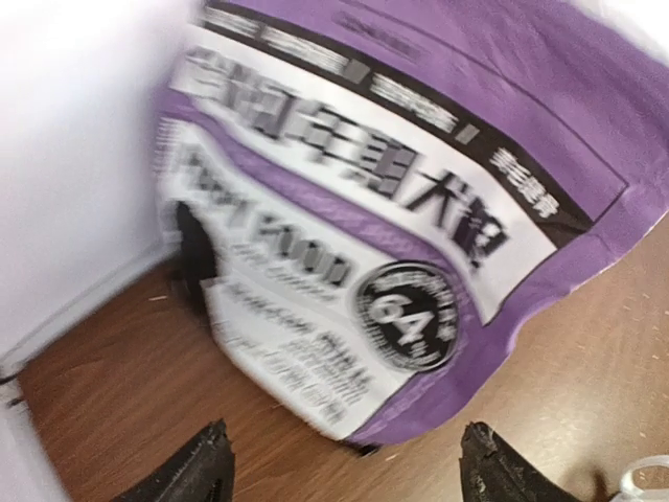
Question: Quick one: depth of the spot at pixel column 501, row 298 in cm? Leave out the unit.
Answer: 13.8

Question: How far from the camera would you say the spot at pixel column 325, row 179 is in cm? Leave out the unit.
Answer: 15.9

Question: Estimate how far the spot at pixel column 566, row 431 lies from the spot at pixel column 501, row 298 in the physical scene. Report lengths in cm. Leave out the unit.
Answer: 29.4

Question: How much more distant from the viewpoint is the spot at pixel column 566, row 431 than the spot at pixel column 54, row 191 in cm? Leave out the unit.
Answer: 8.3

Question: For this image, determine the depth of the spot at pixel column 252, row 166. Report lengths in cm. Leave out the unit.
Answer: 17.0

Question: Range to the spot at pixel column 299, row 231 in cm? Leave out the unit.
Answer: 17.6

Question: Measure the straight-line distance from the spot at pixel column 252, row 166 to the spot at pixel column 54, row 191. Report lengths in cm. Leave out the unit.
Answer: 19.7

